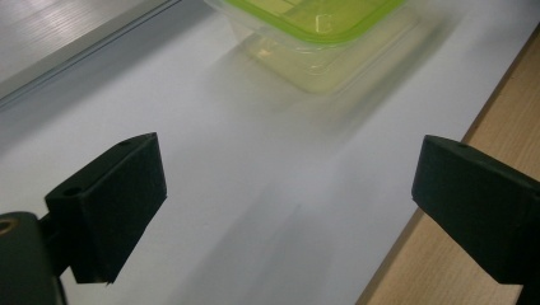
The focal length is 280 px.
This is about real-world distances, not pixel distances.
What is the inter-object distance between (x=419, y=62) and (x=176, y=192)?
17.9cm

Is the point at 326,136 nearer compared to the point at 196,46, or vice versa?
the point at 326,136

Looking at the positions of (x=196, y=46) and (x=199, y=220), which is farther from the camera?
(x=196, y=46)

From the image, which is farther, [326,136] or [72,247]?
[326,136]

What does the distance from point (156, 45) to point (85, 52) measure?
53 mm

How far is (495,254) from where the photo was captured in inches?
2.54

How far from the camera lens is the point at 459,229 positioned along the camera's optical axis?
0.076 meters

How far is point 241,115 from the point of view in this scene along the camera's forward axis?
0.574 feet

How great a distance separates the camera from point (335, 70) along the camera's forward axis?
0.627 ft

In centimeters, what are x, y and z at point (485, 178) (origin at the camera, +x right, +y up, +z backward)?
(5.3, -0.6, -6.8)

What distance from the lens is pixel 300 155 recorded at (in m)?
0.156

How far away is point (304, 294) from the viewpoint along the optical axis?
0.118 metres

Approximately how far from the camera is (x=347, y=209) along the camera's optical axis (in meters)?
0.137

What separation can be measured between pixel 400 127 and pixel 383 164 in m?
0.029

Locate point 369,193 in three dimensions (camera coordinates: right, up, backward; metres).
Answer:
(0.050, -0.021, -0.141)

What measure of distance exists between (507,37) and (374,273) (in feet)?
0.653

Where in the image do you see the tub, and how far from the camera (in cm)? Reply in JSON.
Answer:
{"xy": [318, 39], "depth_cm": 12.9}

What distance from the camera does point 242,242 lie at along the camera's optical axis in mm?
132
